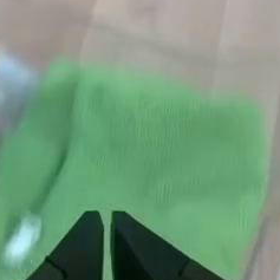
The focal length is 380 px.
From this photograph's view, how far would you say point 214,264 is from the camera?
195mm

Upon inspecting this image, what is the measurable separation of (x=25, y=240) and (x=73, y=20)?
16.9 cm

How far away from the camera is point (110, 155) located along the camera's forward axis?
7.70 inches

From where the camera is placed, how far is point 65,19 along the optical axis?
0.279 m

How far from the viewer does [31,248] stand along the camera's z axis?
0.587 feet

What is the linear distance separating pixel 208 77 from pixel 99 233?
205 mm

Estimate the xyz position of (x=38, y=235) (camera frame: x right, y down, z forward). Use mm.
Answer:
(-50, 47, 182)

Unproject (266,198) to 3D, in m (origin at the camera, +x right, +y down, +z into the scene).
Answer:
(0.077, 0.037, 0.252)

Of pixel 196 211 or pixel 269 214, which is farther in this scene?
pixel 269 214

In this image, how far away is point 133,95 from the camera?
194 millimetres

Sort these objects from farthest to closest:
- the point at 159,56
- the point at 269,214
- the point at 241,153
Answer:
the point at 159,56 → the point at 269,214 → the point at 241,153

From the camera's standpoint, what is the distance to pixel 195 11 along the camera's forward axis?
0.951ft

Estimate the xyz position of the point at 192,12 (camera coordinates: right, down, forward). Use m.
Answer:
(0.035, -0.091, 0.290)

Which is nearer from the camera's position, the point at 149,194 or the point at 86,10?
the point at 149,194

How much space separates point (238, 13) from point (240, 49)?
28 millimetres

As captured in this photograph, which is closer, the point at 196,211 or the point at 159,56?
the point at 196,211

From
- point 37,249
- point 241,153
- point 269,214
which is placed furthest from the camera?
point 269,214

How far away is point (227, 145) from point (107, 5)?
5.86 inches

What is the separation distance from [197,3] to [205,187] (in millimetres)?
153

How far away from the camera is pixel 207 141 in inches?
7.81

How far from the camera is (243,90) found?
0.274 m

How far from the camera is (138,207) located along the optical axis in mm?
197
